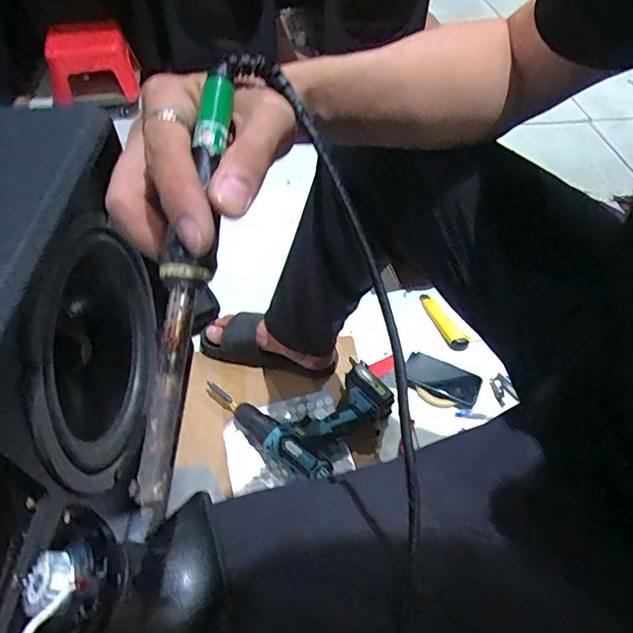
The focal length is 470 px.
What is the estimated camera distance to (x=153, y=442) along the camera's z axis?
0.659 ft

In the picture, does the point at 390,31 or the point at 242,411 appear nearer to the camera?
the point at 242,411

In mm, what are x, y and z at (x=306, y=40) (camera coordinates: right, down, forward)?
(-44, -1225, 2070)

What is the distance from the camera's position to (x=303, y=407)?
0.854 meters

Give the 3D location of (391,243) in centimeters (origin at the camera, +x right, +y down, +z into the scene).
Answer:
(6.9, -6.7, 42.8)

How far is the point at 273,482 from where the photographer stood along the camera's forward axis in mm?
767

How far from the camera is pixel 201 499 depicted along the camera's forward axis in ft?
1.021

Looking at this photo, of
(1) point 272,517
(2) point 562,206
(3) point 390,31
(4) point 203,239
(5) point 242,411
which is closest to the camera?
(4) point 203,239

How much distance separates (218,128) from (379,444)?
68.6 cm

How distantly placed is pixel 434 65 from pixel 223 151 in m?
0.234

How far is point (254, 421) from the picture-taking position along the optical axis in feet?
2.577

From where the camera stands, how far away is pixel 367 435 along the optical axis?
82.3 centimetres

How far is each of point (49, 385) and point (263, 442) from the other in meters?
0.511

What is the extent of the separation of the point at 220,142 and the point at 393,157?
8.14 inches

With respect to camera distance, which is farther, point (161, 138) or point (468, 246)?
point (468, 246)

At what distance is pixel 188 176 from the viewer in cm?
20.4

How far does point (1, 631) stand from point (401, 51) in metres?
0.447

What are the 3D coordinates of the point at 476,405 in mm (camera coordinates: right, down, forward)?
(296, 164, 862)

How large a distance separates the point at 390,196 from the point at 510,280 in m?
0.146

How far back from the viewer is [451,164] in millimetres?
416

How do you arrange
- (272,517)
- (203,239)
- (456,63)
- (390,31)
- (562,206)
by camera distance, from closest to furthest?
1. (203,239)
2. (272,517)
3. (456,63)
4. (562,206)
5. (390,31)

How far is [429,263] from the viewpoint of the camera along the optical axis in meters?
0.442

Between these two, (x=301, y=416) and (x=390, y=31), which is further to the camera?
(x=390, y=31)
